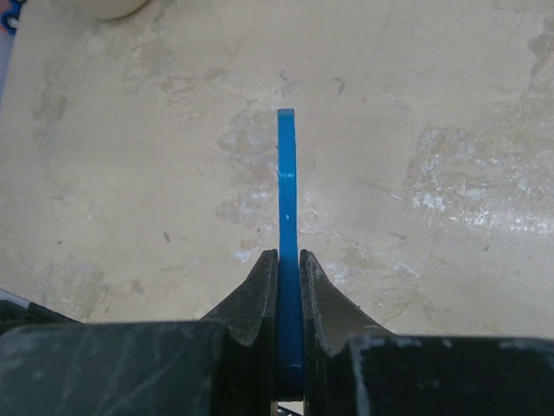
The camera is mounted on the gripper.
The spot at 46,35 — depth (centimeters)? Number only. 64.3
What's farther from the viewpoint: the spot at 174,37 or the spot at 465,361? spot at 174,37
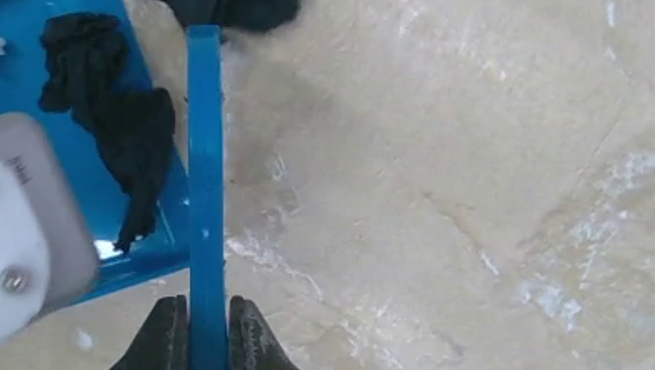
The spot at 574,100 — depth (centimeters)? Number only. 28.0
